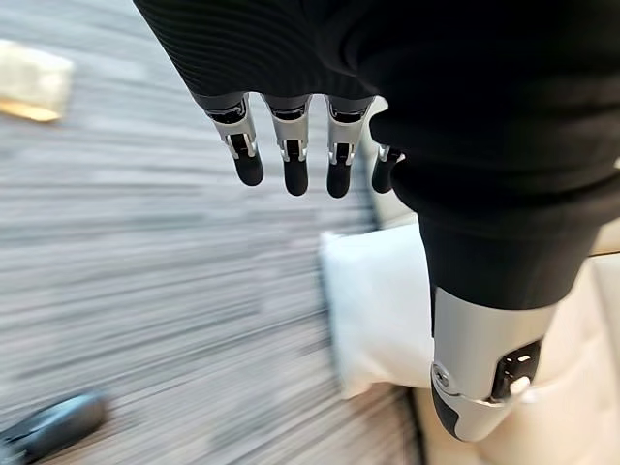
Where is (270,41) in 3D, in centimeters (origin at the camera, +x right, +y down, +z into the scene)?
(-1.0, -4.6, 6.8)

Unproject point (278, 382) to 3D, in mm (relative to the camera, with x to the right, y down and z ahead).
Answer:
(-84, 290, 659)

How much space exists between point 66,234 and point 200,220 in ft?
0.693

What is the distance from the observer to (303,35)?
0.064 metres

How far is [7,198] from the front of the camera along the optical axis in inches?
17.66

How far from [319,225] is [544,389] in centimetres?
58.0

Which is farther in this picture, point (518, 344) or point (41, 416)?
point (41, 416)

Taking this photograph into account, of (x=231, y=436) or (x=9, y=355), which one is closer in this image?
(x=9, y=355)

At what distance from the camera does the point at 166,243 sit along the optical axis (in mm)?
568

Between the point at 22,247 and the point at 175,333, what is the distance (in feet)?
0.855

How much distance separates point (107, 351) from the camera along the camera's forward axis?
0.488 meters

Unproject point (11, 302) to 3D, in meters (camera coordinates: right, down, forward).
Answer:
(-0.439, 0.077, 0.431)

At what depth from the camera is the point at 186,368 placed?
55.4 centimetres

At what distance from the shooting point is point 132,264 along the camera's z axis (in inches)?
20.83

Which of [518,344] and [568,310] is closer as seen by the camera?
[518,344]

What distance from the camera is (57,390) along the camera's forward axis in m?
0.445

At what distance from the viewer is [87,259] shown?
0.493 meters

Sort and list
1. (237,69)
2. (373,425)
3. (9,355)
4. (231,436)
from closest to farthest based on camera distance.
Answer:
(237,69) → (9,355) → (231,436) → (373,425)

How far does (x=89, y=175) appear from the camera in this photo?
0.514m

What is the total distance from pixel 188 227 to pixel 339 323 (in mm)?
399

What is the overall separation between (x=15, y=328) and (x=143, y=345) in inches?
6.67

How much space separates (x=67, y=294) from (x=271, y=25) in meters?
0.568

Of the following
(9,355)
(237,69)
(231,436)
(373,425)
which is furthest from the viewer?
(373,425)
